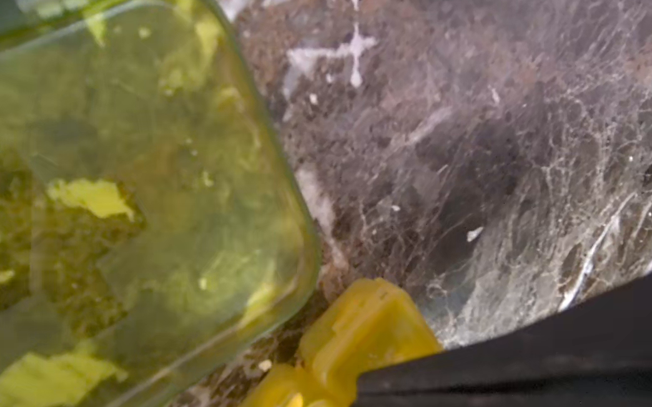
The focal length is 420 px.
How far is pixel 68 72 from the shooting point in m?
0.084

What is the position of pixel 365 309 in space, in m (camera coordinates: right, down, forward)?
(0.009, 0.024, 0.095)

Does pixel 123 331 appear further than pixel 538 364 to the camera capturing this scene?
Yes

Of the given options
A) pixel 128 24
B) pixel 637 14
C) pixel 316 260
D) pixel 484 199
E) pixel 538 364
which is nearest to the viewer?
pixel 538 364

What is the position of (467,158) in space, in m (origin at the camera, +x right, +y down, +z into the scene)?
(0.044, -0.012, 0.133)

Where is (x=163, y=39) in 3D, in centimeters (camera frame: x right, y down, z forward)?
(-3.2, -3.0, 9.0)

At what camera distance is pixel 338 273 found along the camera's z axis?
0.383ft

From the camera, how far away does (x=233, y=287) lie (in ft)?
0.336

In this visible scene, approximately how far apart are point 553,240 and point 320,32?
11.5cm

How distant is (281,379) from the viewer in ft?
0.318

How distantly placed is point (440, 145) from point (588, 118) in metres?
0.071

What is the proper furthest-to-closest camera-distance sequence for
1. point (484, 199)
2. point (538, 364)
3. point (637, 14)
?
1. point (637, 14)
2. point (484, 199)
3. point (538, 364)

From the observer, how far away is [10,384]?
8.4 centimetres

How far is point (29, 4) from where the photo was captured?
0.236ft

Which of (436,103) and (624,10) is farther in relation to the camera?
(624,10)

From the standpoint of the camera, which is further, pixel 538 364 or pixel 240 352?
pixel 240 352

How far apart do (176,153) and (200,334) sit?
4.0cm

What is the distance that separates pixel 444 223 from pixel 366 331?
2.04 inches

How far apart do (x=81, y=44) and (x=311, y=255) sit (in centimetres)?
6.4

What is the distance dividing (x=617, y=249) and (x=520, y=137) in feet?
0.276

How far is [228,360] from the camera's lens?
10.3cm

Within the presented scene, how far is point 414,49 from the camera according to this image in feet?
0.389

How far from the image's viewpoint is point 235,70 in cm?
9.7
